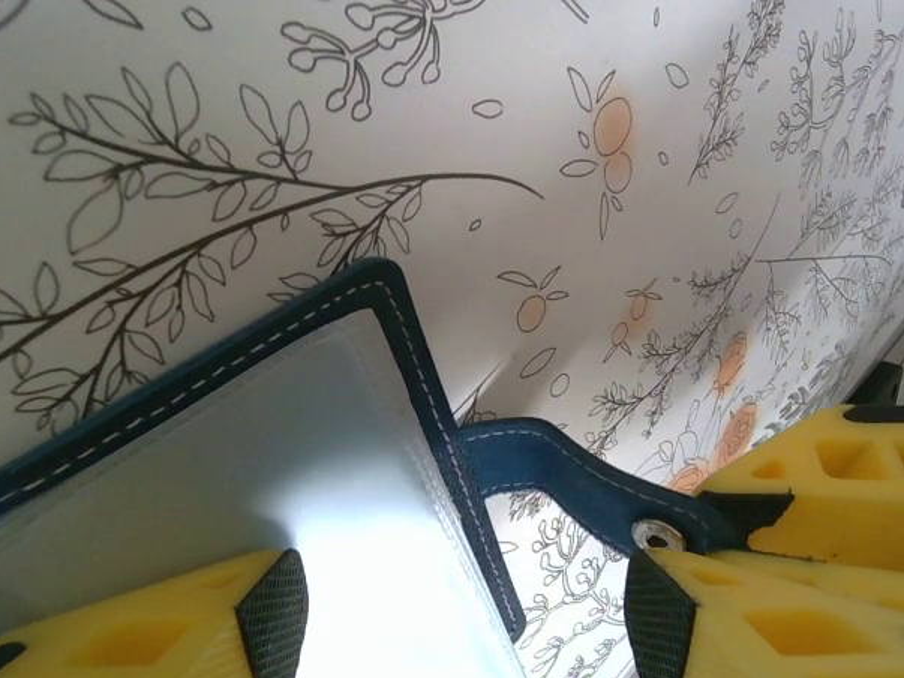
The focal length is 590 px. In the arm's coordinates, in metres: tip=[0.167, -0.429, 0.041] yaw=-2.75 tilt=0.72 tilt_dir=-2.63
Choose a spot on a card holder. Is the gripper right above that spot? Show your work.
Card holder: pixel (420, 375)
Spot straight below the gripper: (393, 517)
Offset right in the image ≈ 0.008 m
Offset up in the image ≈ 0.026 m
Image right, in the arm's axes = (cos(yaw), sin(yaw)) = (cos(-2.75), sin(-2.75)) = (-0.924, -0.382)
Image up, in the arm's axes = (-sin(yaw), cos(yaw)) = (0.382, -0.924)
Move = offset right × image right + offset up × image up = 0.008 × (-0.924, -0.382) + 0.026 × (0.382, -0.924) = (0.003, -0.027) m
Target = tip + move = (0.167, -0.429) + (0.003, -0.027) = (0.170, -0.456) m
Length of the move = √(0.003² + (-0.027)²) = 0.027 m
Lined up (within 0.02 m)? 0.027 ≥ 0.02, so no
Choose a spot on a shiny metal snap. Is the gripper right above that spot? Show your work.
Shiny metal snap: pixel (658, 536)
Spot straight below the gripper: (393, 517)
Offset right in the image ≈ 0.035 m
Offset up in the image ≈ -0.004 m
Image right, in the arm's axes = (cos(yaw), sin(yaw)) = (cos(-2.75), sin(-2.75)) = (-0.924, -0.382)
Image up, in the arm's axes = (-sin(yaw), cos(yaw)) = (0.382, -0.924)
Move = offset right × image right + offset up × image up = 0.035 × (-0.924, -0.382) + (-0.004) × (0.382, -0.924) = (-0.034, -0.010) m
Target = tip + move = (0.167, -0.429) + (-0.034, -0.010) = (0.133, -0.439) m
Length of the move = √((-0.034)² + (-0.010)²) = 0.035 m
Lined up (within 0.02 m)? 0.035 ≥ 0.02, so no
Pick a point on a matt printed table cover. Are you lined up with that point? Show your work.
Matt printed table cover: pixel (345, 90)
Spot straight below the gripper: (393, 517)
Offset right in the image ≈ -0.001 m
Offset up in the image ≈ 0.072 m
Image right, in the arm's axes = (cos(yaw), sin(yaw)) = (cos(-2.75), sin(-2.75)) = (-0.924, -0.382)
Image up, in the arm's axes = (-sin(yaw), cos(yaw)) = (0.382, -0.924)
Move = offset right × image right + offset up × image up = -0.001 × (-0.924, -0.382) + 0.072 × (0.382, -0.924) = (0.028, -0.066) m
Target = tip + move = (0.167, -0.429) + (0.028, -0.066) = (0.195, -0.495) m
Length of the move = √(0.028² + (-0.066)²) = 0.072 m
Lined up (within 0.02 m)? 0.072 ≥ 0.02, so no
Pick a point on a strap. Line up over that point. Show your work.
Strap: pixel (561, 465)
Spot straight below the gripper: (393, 517)
Offset right in the image ≈ 0.033 m
Offset up in the image ≈ 0.002 m
Image right, in the arm's axes = (cos(yaw), sin(yaw)) = (cos(-2.75), sin(-2.75)) = (-0.924, -0.382)
Image up, in the arm's axes = (-sin(yaw), cos(yaw)) = (0.382, -0.924)
Move = offset right × image right + offset up × image up = 0.033 × (-0.924, -0.382) + 0.002 × (0.382, -0.924) = (-0.030, -0.014) m
Target = tip + move = (0.167, -0.429) + (-0.030, -0.014) = (0.137, -0.443) m
Length of the move = √((-0.030)² + (-0.014)²) = 0.033 m
Lined up before moving (within 0.02 m)? 0.033 ≥ 0.02, so no
